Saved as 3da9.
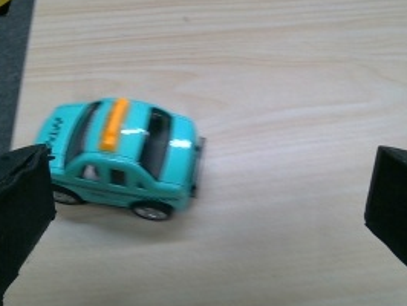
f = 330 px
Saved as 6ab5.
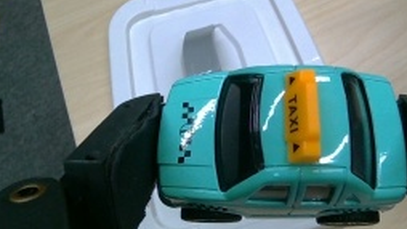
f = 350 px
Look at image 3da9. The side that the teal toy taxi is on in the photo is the left.
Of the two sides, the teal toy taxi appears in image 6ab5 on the right.
